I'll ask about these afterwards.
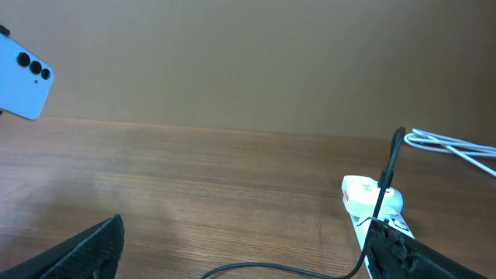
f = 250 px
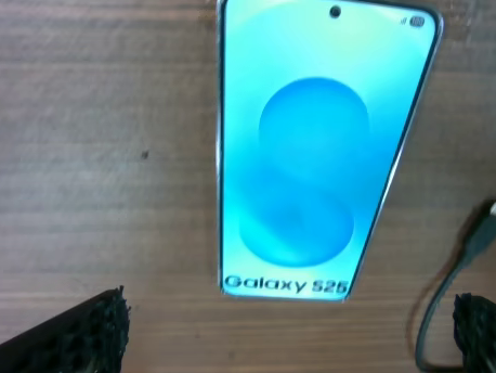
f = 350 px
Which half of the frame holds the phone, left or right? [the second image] Right
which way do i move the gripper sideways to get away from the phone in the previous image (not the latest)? Right
